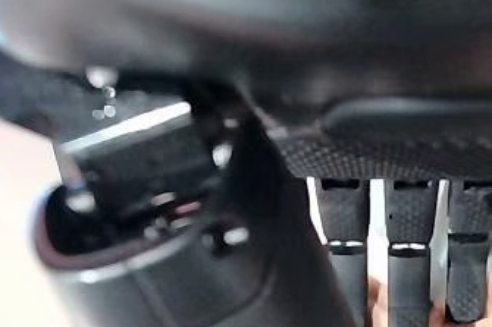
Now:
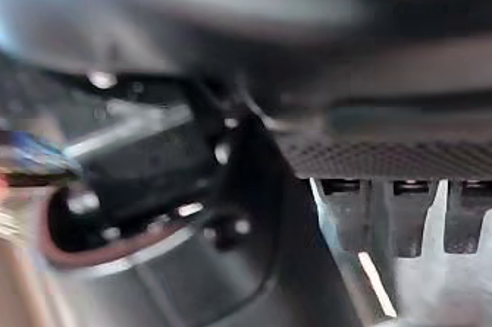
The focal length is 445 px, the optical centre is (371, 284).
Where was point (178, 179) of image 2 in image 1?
on the gripper
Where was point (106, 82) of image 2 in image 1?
on the gripper
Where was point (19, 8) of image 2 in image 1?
on the gripper
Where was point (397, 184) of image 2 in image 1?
on the gripper
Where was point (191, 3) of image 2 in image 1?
on the gripper
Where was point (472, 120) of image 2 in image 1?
on the gripper
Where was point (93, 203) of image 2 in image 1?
on the gripper
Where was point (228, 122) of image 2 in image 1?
on the gripper
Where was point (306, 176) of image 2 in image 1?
on the gripper
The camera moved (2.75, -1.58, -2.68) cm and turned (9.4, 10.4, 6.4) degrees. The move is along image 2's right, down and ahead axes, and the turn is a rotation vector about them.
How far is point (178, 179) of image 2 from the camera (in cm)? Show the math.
Same point in image 1: it moves with the camera, so can't triangulate
Depth ≈ 6.4 cm
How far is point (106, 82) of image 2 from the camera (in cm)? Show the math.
Same point in image 1: it moves with the camera, so can't triangulate
Depth ≈ 5.7 cm
